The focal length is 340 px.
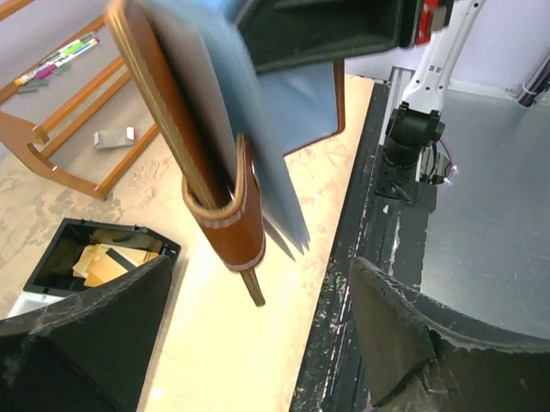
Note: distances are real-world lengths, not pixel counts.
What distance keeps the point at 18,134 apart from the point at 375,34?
2.004 ft

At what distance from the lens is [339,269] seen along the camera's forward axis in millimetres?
555

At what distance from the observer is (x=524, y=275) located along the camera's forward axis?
21.00 inches

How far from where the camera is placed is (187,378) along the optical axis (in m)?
0.466

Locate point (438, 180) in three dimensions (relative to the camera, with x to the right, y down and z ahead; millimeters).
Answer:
(304, -54, 633)

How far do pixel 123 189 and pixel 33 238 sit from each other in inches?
6.78

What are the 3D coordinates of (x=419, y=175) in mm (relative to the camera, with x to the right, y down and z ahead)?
(271, -65, 642)

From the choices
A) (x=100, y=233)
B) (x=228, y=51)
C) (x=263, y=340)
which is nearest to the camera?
(x=228, y=51)

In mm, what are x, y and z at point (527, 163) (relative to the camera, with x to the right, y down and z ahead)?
(493, -90, 657)

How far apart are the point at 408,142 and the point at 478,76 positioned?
365 millimetres

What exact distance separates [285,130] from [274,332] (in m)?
0.399

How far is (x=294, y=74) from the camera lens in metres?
0.153

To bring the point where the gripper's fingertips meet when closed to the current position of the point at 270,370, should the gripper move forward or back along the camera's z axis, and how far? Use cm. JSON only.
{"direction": "forward", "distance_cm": 32.3}

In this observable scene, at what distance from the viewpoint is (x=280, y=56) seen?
0.454ft

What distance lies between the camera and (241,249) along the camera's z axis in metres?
0.082

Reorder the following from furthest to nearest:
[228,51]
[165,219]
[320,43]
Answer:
[165,219] > [320,43] > [228,51]

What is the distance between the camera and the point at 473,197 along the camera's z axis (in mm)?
616

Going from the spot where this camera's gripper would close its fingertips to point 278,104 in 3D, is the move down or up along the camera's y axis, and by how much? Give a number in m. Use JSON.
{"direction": "up", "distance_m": 0.074}

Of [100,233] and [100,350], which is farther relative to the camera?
[100,233]

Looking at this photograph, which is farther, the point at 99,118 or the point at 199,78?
the point at 99,118

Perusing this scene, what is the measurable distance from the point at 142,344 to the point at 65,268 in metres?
0.508

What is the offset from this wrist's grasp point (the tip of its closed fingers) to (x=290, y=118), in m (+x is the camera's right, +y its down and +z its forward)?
(0.014, -0.069, 0.017)

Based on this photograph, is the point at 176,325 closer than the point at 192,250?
Yes

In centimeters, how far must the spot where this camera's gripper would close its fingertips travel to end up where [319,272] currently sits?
41.6

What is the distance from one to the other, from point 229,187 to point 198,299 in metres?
0.471

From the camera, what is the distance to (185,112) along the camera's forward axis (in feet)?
0.256

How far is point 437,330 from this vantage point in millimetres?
72
